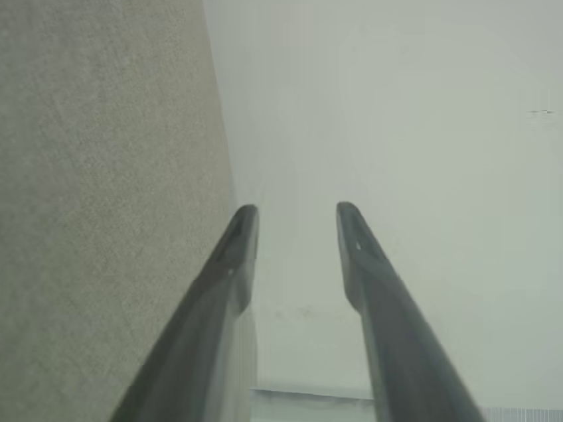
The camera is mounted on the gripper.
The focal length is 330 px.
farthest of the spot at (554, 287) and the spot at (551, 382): the spot at (551, 382)
